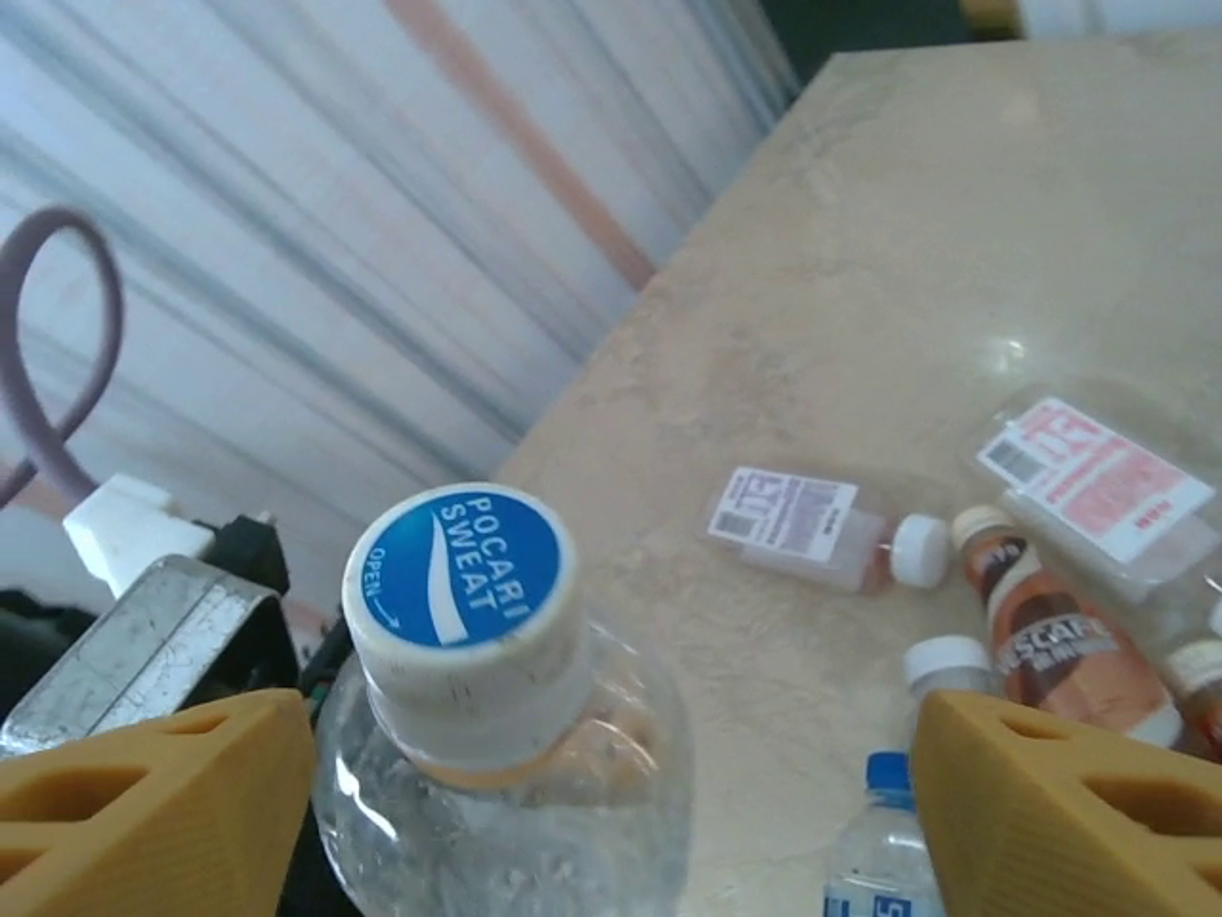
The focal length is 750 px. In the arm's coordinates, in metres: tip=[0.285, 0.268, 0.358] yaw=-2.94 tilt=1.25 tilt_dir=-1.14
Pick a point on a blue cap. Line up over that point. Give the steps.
Blue cap: pixel (459, 564)
Spot straight below the gripper: below the image
Offset right in the image ≈ -0.010 m
Offset up in the image ≈ 0.016 m
Image right, in the arm's axes = (cos(yaw), sin(yaw)) = (cos(-2.94), sin(-2.94)) = (-0.980, -0.200)
Image up, in the arm's axes = (-sin(yaw), cos(yaw)) = (0.200, -0.980)
Move = offset right * image right + offset up * image up = -0.010 * (-0.980, -0.200) + 0.016 * (0.200, -0.980) = (0.013, -0.014) m
New position = tip + move = (0.285, 0.268) + (0.013, -0.014) = (0.298, 0.254) m
Length of the move = sqrt(0.013^2 + (-0.014)^2) = 0.019 m
Lined up to begin with (within 0.02 m)? 0.019 < 0.02, so yes
